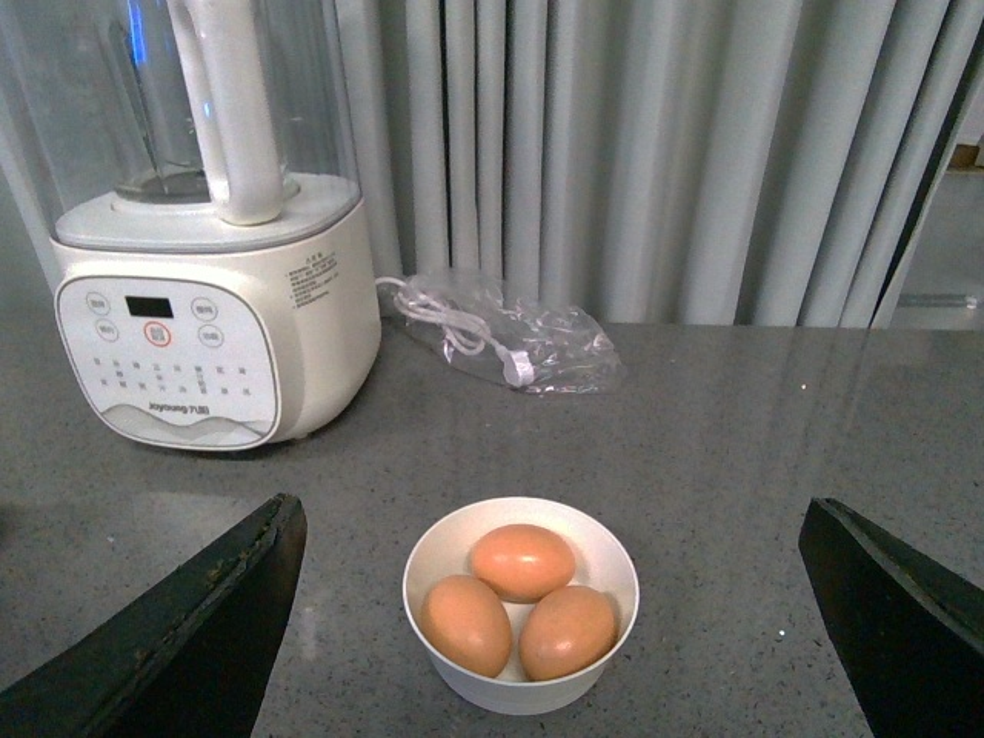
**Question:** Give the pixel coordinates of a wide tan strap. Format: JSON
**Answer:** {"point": null}

**Question:** Locate the round white bowl and estimate the distance from the camera (metres). Format: JSON
**Answer:** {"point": [518, 684], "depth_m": 0.26}

